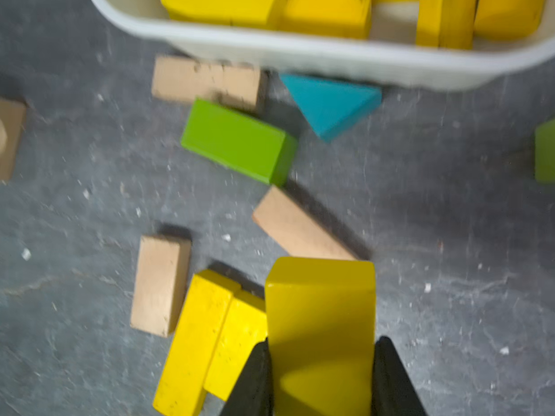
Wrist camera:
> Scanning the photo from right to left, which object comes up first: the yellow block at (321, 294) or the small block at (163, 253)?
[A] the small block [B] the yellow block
[B] the yellow block
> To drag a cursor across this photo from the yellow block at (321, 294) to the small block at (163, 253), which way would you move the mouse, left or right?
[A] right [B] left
[B] left
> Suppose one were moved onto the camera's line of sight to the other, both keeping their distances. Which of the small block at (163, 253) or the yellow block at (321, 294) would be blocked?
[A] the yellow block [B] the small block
[B] the small block
